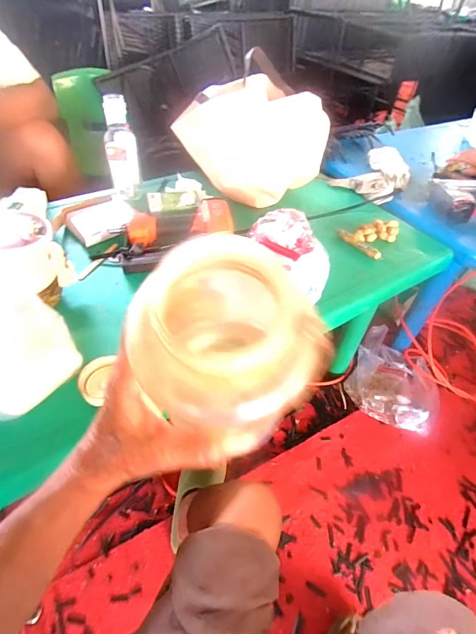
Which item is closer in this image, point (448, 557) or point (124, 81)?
point (448, 557)

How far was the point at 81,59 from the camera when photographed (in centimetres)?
162.5

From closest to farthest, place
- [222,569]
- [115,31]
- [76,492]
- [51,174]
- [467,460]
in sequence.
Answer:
[76,492] → [222,569] → [467,460] → [51,174] → [115,31]

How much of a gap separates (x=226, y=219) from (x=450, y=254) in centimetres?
48.4

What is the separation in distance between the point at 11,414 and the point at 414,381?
39.06 inches

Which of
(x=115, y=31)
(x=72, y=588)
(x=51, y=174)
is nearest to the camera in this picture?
(x=72, y=588)

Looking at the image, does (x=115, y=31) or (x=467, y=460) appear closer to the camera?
(x=467, y=460)

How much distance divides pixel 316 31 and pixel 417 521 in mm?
2366

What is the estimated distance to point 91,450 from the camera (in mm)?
212

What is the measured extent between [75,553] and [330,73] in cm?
262.9

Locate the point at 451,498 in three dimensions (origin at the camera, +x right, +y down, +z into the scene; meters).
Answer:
(0.535, 0.454, 0.870)

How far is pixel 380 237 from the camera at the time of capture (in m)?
0.740

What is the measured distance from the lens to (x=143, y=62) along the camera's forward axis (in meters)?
1.748

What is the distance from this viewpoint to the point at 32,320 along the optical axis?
1.434 feet

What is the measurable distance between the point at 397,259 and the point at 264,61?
22.06 inches

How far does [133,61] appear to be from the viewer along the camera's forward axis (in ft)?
5.586

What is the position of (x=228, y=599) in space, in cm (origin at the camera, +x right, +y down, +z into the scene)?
(-1.0, 29.6, 36.4)

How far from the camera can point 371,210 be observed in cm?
79.9

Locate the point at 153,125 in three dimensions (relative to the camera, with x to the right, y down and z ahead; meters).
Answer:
(-0.380, -0.859, 1.550)

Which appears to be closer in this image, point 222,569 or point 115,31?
point 222,569

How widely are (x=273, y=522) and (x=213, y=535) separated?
7.5 centimetres

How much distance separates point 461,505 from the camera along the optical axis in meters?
0.857

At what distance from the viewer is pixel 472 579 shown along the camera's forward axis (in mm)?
758
